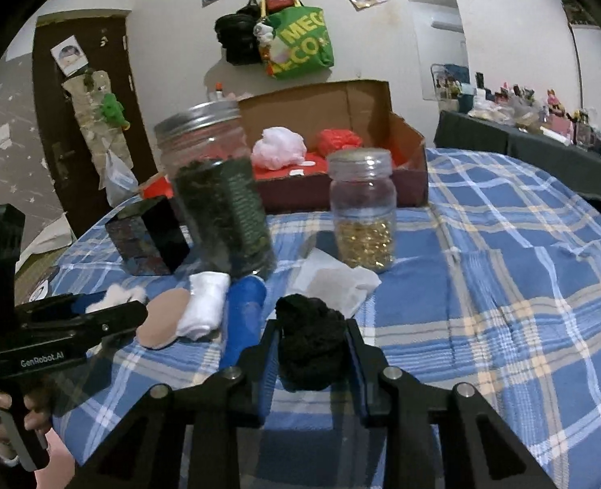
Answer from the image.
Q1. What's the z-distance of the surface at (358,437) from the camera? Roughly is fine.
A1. 8 cm

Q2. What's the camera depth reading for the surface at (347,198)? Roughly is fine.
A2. 15 cm

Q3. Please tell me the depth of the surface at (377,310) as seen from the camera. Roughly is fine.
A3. 14 cm

